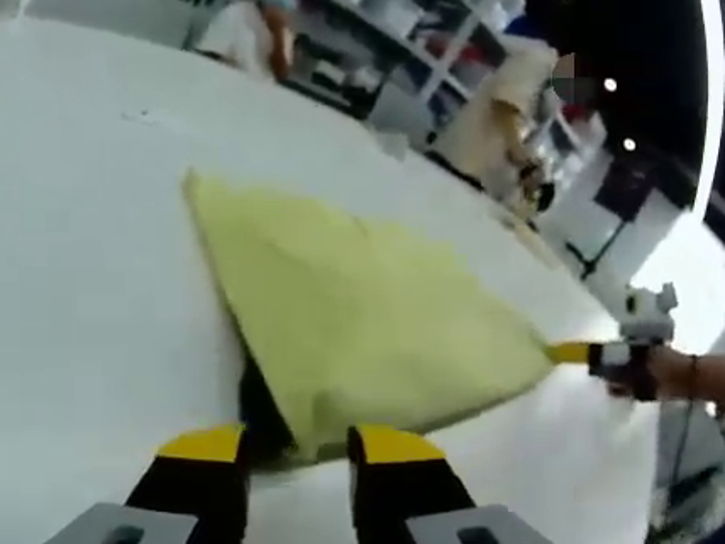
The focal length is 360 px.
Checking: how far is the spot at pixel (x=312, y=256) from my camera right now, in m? 0.250 m
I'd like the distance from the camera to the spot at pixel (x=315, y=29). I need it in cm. 226.2 cm
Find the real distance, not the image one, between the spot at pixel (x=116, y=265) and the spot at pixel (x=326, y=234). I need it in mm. 172 mm
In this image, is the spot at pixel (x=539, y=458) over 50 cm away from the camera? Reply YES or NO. NO
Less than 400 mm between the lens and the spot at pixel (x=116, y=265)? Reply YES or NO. YES
